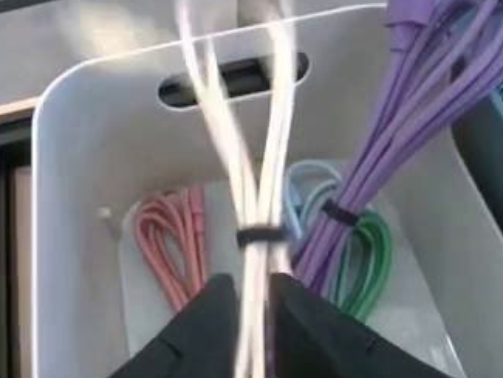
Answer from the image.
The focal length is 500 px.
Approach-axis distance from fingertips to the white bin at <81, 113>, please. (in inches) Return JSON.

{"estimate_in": 3.3}

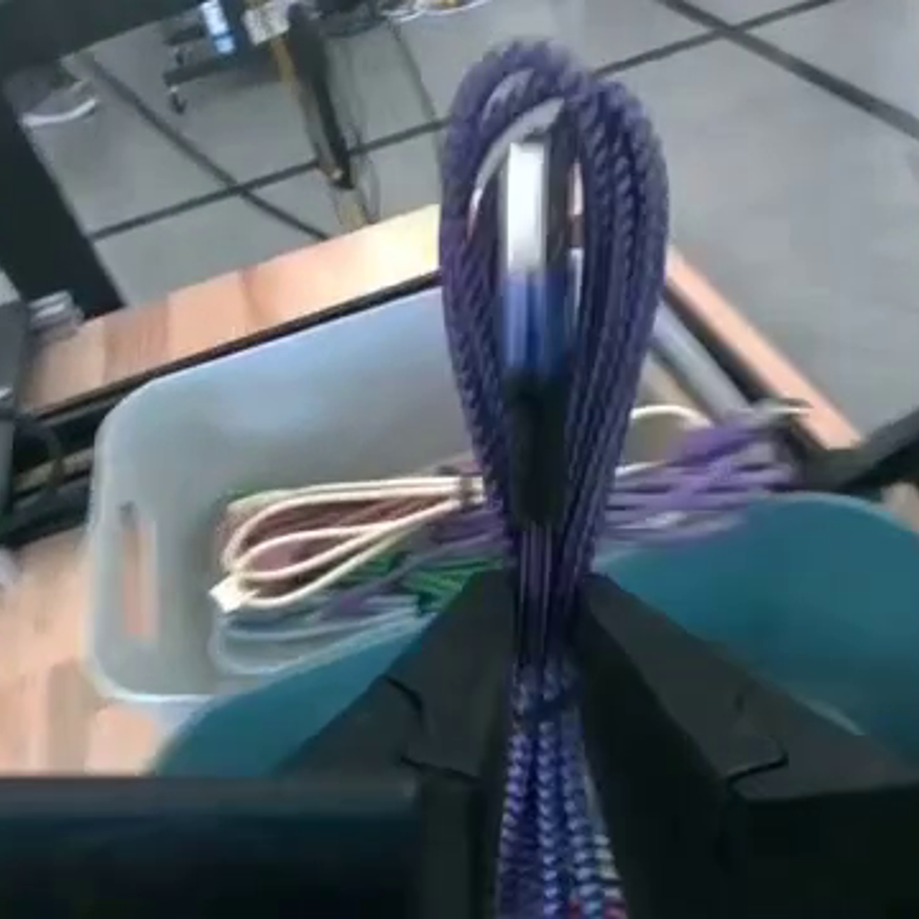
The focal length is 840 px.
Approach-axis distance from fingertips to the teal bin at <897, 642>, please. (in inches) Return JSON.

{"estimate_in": 3.3}

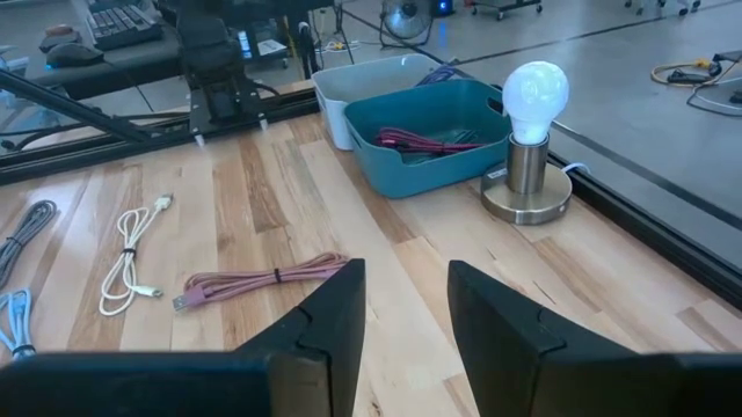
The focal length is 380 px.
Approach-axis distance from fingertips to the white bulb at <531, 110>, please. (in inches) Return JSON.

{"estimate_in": 10.3}

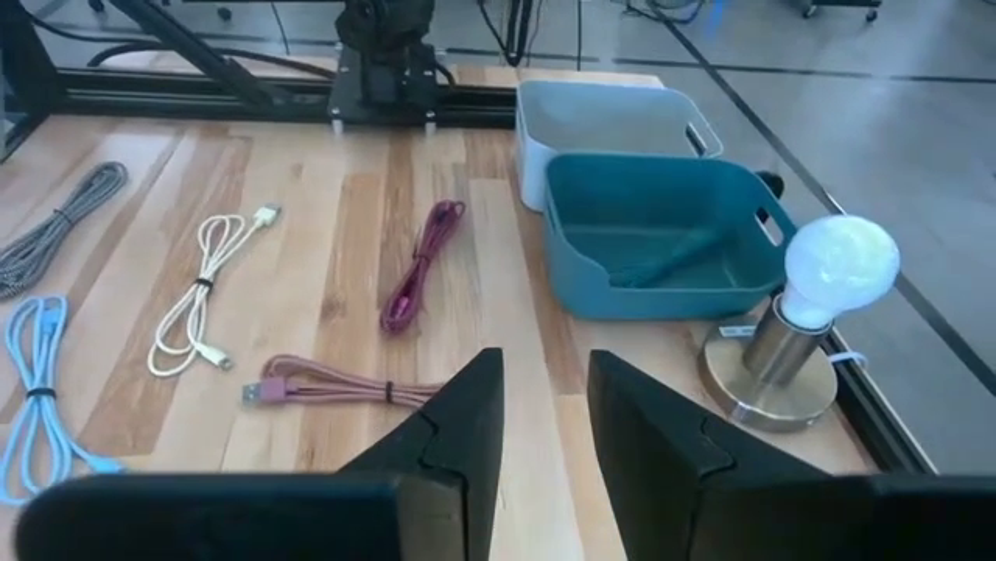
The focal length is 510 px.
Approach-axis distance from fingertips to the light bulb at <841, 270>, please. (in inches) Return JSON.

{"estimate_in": 7.1}

